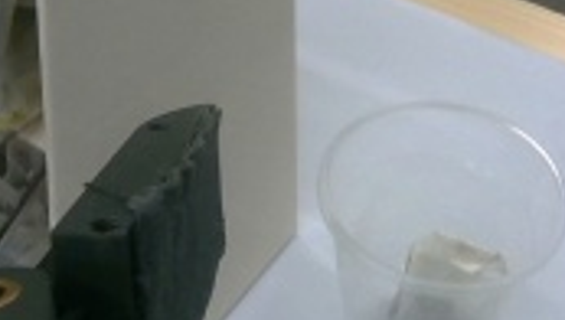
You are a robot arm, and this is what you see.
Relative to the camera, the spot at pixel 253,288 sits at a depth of 11 inches.
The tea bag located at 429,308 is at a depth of 7 inches.
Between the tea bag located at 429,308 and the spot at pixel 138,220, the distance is 5 inches.
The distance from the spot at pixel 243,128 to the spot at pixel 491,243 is 4 inches.
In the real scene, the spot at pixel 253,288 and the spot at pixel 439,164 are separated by 4 inches, point to point.
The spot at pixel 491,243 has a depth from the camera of 9 inches.
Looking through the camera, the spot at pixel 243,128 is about 9 inches away.
